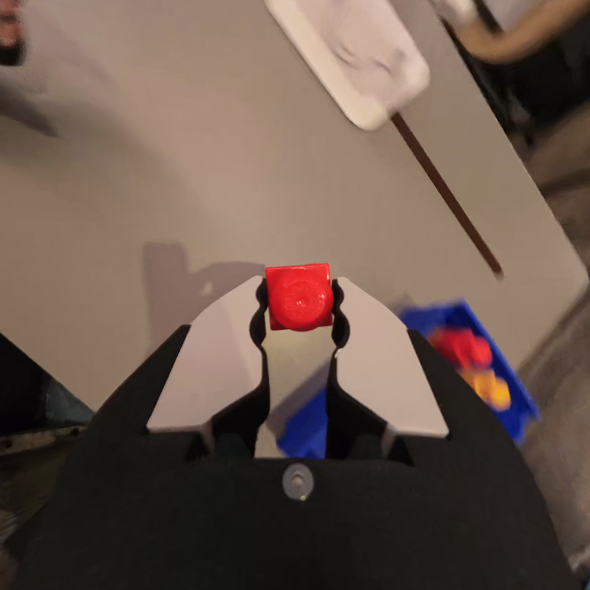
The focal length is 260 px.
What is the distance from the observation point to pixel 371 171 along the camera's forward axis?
403mm

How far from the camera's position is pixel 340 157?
39.3 cm

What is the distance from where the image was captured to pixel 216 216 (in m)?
0.355

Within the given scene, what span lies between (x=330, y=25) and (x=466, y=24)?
0.205 m

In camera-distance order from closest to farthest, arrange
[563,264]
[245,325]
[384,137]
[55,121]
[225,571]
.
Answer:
[225,571] → [245,325] → [55,121] → [384,137] → [563,264]

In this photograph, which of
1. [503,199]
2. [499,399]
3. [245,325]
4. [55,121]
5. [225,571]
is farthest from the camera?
[503,199]

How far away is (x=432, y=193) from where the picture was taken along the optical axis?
0.428 m

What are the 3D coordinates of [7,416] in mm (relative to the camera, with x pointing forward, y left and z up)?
(362, 388, -165)

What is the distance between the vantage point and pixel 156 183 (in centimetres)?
33.9

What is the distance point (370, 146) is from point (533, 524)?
451 millimetres

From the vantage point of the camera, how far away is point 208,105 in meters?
0.352

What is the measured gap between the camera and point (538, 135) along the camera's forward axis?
4.670ft

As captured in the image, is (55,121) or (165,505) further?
(55,121)

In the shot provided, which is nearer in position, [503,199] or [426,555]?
[426,555]

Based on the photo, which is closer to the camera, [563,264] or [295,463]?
[295,463]

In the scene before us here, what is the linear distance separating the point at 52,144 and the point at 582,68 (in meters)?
1.296

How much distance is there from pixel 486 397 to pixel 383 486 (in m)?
0.341

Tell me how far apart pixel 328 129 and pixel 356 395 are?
1.372ft

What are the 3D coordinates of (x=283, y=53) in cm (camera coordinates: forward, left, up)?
(37.2, 1.5, 33.5)

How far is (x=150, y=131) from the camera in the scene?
1.104ft

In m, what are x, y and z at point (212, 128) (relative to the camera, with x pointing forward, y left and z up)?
(0.353, 0.107, 0.219)

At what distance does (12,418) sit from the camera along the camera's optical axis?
369 mm

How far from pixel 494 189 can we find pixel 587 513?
7.661 feet
